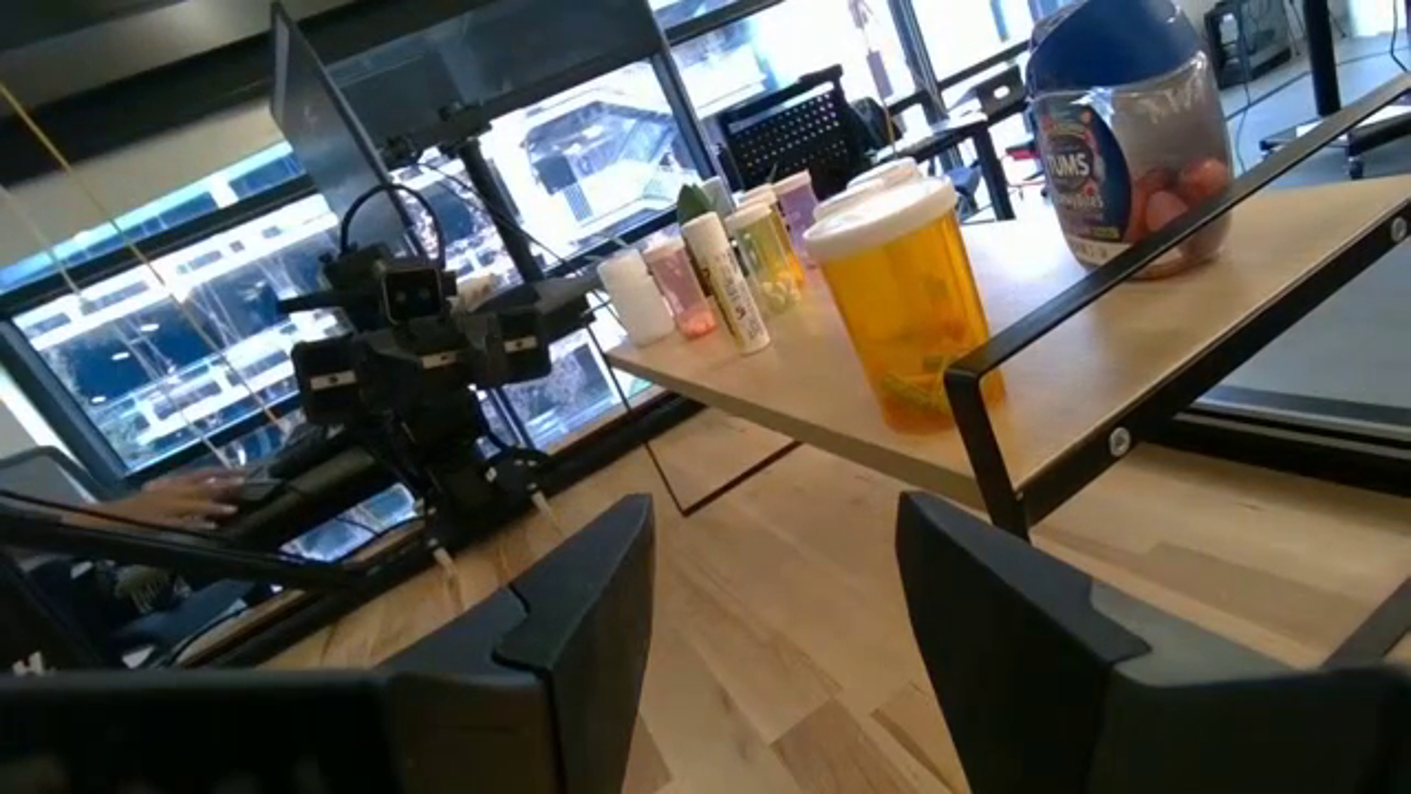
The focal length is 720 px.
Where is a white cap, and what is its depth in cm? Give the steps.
Pixel: (905, 208)
Edge pixels: (810, 251), (951, 187)
Apparent span = √((951 - 810)² + (251 - 187)²) = 155 px
Actual span ≈ 4.2 cm
Depth = focal length · actual span / apparent span = 720 · 4.2 / 155 = 19.5 cm
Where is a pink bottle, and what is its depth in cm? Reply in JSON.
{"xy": [669, 261], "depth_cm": 44.4}
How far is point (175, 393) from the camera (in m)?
3.367
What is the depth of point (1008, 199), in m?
3.355
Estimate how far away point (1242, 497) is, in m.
0.348
